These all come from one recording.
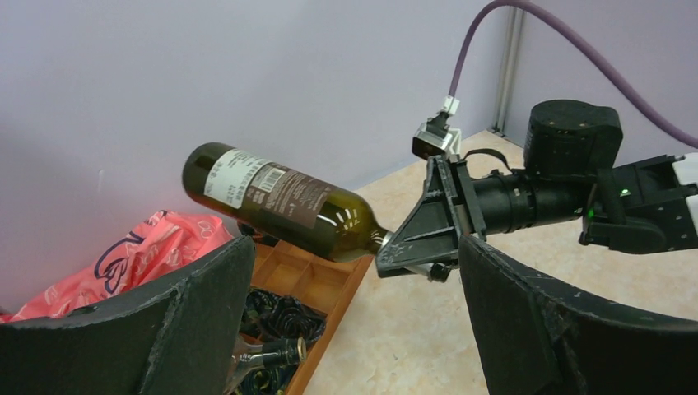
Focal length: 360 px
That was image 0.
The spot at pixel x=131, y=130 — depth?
22.5in.
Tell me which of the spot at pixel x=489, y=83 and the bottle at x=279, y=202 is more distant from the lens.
The spot at pixel x=489, y=83.
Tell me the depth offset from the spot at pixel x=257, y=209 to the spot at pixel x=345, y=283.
10.2in.
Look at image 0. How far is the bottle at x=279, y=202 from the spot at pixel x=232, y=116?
14.6in.
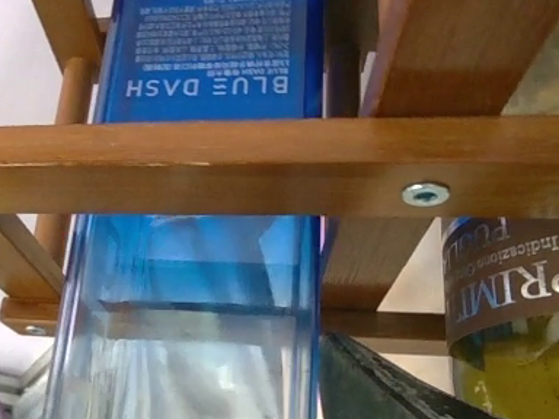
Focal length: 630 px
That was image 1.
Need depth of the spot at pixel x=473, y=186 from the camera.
4.3in.
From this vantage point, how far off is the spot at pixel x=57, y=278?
7.7in.
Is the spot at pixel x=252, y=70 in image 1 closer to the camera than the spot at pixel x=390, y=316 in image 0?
Yes.
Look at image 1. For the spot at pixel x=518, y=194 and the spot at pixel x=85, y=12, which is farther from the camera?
The spot at pixel x=85, y=12.
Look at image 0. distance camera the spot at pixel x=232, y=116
25.4in.
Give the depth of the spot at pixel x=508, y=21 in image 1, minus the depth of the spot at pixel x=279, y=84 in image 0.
-22.4in.
